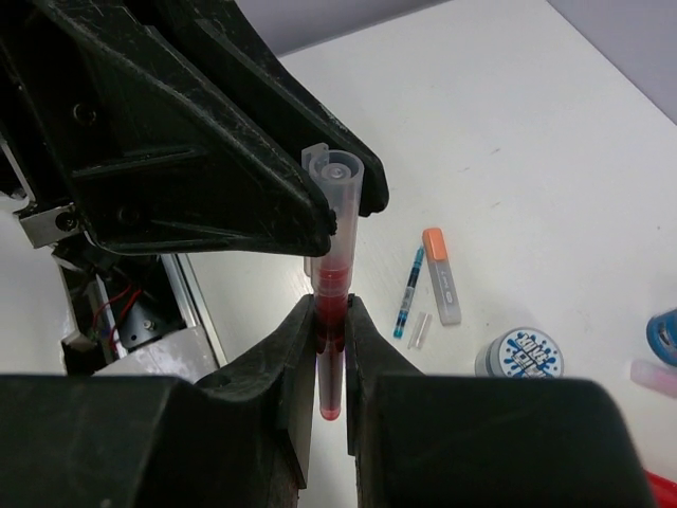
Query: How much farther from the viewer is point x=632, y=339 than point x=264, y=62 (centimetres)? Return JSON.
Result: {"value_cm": 34.4}
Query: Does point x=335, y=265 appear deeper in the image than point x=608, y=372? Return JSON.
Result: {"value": false}
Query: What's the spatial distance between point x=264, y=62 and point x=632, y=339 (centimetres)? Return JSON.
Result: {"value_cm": 51.2}
